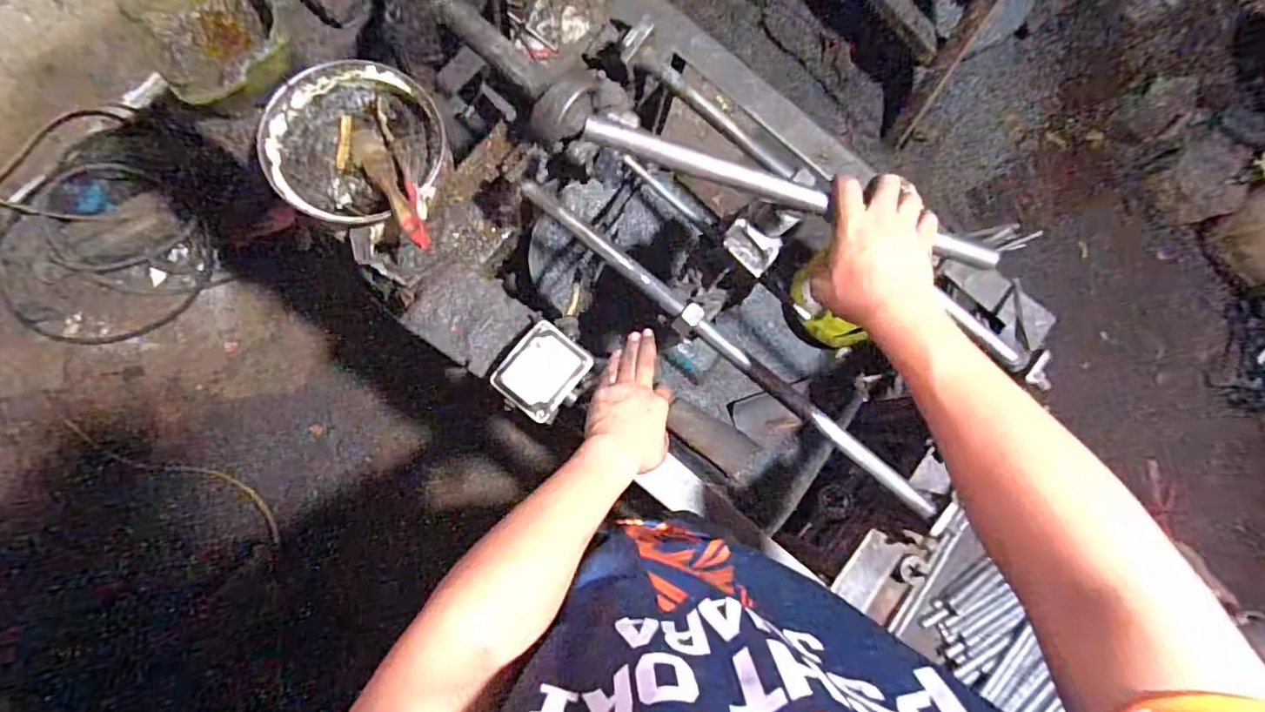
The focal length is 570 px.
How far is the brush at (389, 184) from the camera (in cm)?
57.6
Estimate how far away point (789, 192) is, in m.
0.473
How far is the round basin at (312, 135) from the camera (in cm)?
60.0
